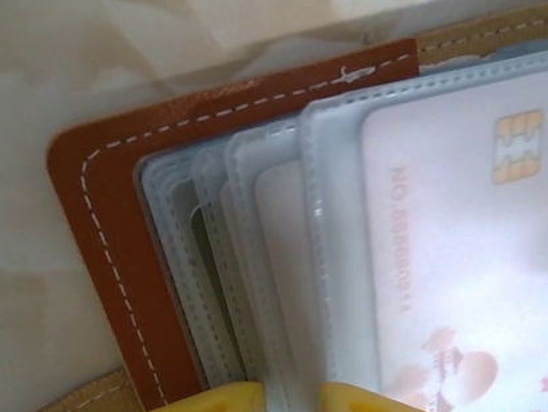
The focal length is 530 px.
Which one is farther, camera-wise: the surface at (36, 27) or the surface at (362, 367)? The surface at (362, 367).
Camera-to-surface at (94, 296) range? 8.2 centimetres.
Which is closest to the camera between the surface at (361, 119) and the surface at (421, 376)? The surface at (361, 119).
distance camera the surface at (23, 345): 8.1 centimetres.
